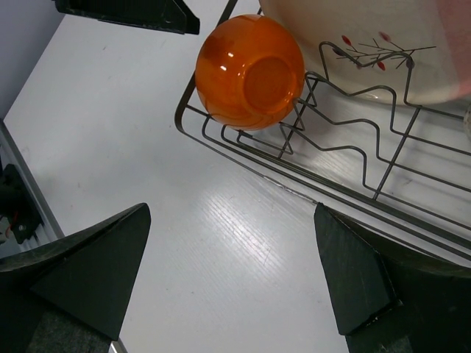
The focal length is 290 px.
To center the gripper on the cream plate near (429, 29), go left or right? Right
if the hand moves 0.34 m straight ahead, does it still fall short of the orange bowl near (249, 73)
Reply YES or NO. NO
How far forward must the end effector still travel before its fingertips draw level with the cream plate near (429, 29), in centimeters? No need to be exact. 14 cm
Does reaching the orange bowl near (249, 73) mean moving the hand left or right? Right
